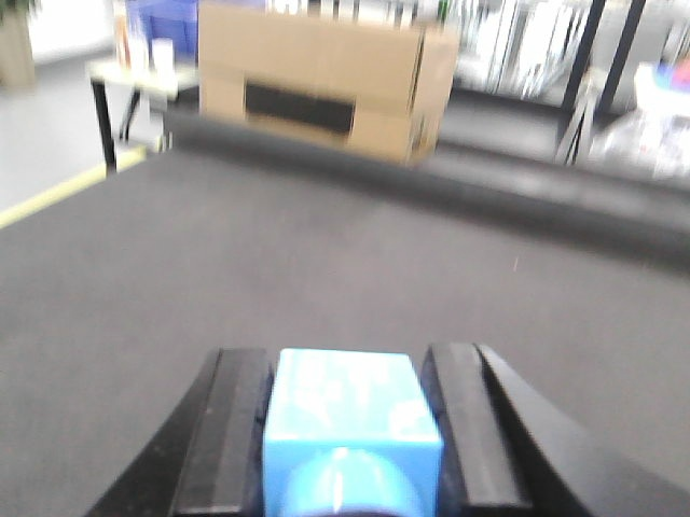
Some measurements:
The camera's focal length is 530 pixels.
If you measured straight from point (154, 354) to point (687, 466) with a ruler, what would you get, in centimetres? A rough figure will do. Roughly 61 centimetres
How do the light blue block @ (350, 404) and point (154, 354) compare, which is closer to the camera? The light blue block @ (350, 404)
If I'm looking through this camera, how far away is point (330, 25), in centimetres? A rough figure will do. Roughly 99 centimetres
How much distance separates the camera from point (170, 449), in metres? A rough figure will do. Roughly 0.08 metres
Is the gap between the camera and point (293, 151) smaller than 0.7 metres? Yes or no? No
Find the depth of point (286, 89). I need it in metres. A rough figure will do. Roughly 1.09 metres
